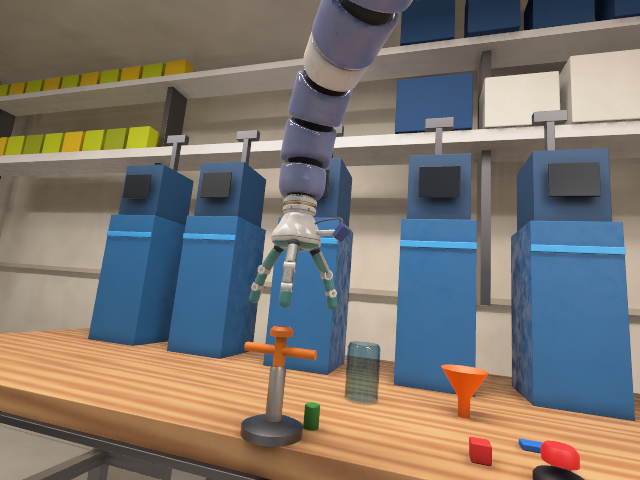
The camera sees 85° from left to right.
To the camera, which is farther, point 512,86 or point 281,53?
point 281,53

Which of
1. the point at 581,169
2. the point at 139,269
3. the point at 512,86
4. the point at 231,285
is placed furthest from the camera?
the point at 512,86

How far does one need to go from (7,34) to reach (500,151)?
13.367ft

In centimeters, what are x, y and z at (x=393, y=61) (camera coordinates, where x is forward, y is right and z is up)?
(228.4, 47.9, 116.3)

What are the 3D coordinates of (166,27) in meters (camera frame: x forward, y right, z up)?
(2.788, -1.221, 1.690)

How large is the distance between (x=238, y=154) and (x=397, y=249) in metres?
1.321

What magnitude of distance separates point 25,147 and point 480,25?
3.594 metres

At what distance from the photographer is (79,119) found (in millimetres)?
3816

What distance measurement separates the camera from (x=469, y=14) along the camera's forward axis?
2078 millimetres

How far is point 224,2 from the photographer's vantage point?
2499 mm

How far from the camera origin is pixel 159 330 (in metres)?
1.428

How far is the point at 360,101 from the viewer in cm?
290.5

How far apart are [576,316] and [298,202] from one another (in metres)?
0.831

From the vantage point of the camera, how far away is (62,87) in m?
3.078

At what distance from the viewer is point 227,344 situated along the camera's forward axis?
123.4 cm

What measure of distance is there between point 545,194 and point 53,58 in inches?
166.02

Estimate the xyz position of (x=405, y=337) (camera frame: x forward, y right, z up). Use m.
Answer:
(1.038, 0.253, -0.289)

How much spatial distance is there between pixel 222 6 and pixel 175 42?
2.162 feet

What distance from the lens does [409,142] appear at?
6.650 ft

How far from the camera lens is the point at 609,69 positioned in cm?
178.1

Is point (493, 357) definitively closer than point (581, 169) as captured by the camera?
No

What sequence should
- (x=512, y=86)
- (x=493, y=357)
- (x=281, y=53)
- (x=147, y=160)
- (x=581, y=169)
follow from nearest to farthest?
(x=581, y=169) < (x=512, y=86) < (x=493, y=357) < (x=147, y=160) < (x=281, y=53)
